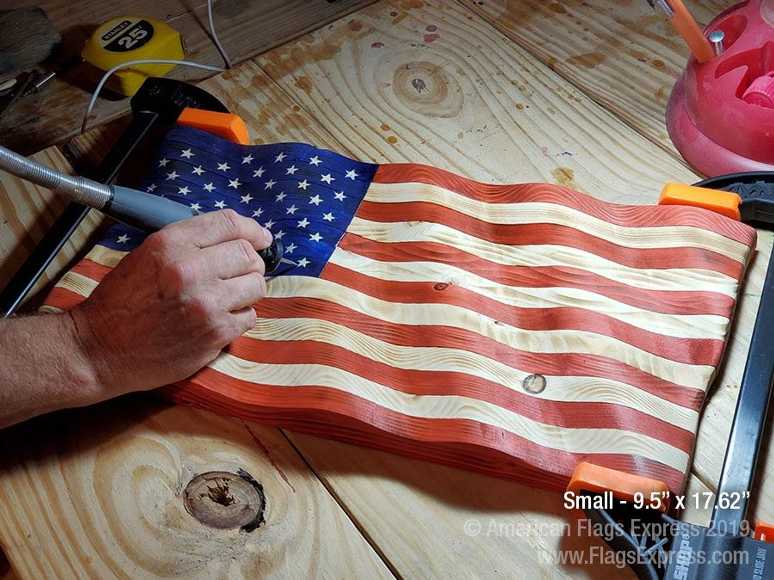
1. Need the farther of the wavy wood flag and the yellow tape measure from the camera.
The yellow tape measure
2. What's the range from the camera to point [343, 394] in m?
0.738 m
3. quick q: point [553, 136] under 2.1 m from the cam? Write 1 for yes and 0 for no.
1
